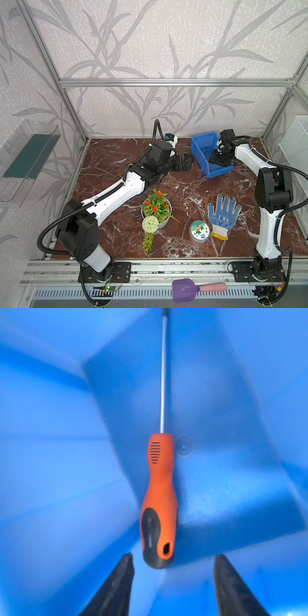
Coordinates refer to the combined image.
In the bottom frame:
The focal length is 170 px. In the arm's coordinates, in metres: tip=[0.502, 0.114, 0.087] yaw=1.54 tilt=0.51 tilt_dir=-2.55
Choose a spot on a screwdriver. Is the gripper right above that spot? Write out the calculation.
Screwdriver: at (160, 494)
Spot straight below the gripper: (191, 519)
Error right in the picture ≈ -0.019 m
Error up in the picture ≈ 0.025 m
Picture right, in the arm's axes = (cos(yaw), sin(yaw)) = (cos(1.54), sin(1.54)) = (0.031, 1.000)
Picture up, in the arm's axes = (-sin(yaw), cos(yaw)) = (-1.000, 0.031)
Move = error right * picture right + error up * picture up = -0.019 * (0.031, 1.000) + 0.025 * (-1.000, 0.031) = (-0.026, -0.018) m
New position = tip + move = (0.502, 0.114) + (-0.026, -0.018) = (0.476, 0.096) m
Length of the move = sqrt((-0.026)^2 + (-0.018)^2) = 0.032 m
Lined up (within 0.02 m)? 0.032 >= 0.02, so no
